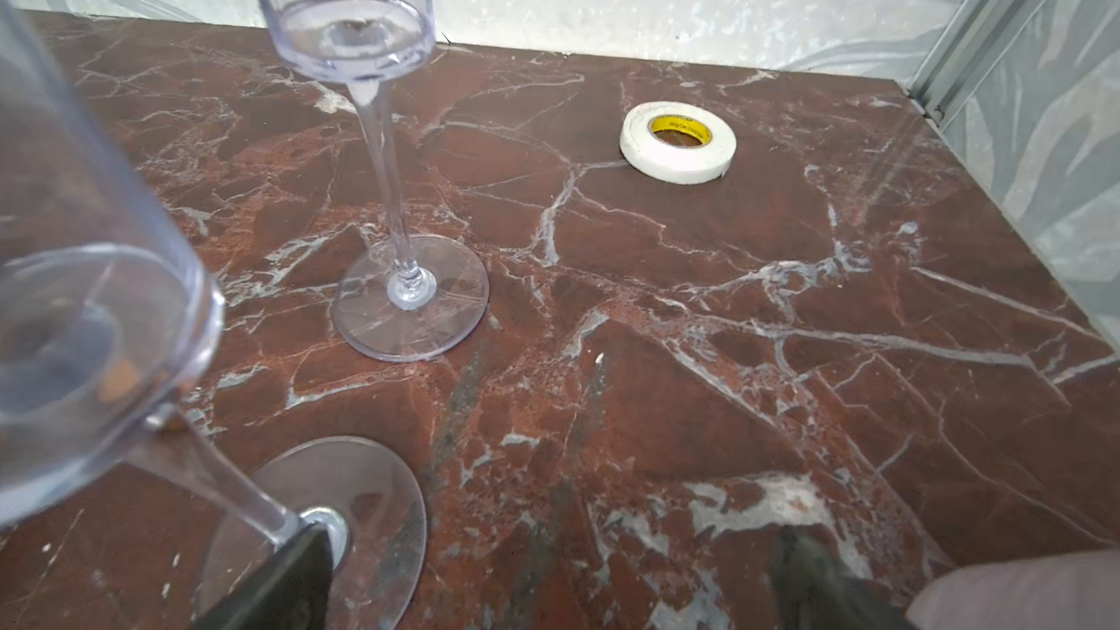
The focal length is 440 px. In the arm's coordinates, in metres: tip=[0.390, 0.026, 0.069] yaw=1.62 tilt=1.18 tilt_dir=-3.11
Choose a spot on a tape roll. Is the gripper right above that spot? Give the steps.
Tape roll: pixel (671, 163)
Where the gripper would land: (534, 594)
Error right in the image ≈ 0.083 m
Error up in the image ≈ 0.206 m
Image right, in the arm's axes = (cos(yaw), sin(yaw)) = (cos(1.62), sin(1.62)) = (-0.049, 0.999)
Image up, in the arm's axes = (-sin(yaw), cos(yaw)) = (-0.999, -0.049)
Move = error right × image right + error up × image up = 0.083 × (-0.049, 0.999) + 0.206 × (-0.999, -0.049) = (-0.210, 0.073) m
Goal = tip + move = (0.390, 0.026) + (-0.210, 0.073) = (0.180, 0.099) m
Distance to move = √((-0.210)² + 0.073²) = 0.222 m
Lined up (within 0.02 m)? 0.222 ≥ 0.02, so no
